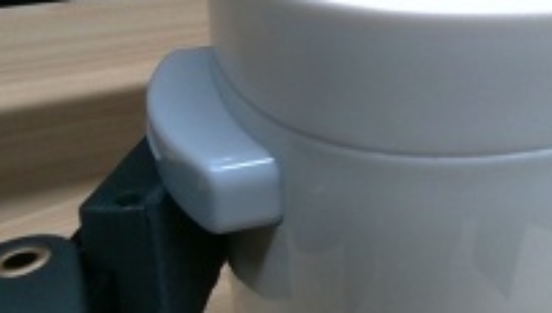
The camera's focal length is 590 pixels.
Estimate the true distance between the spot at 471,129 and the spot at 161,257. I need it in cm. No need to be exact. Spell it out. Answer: four centimetres
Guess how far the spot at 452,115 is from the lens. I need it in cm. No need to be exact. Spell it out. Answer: five centimetres
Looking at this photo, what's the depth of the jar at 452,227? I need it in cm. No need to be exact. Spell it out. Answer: six centimetres
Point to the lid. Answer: 466,9
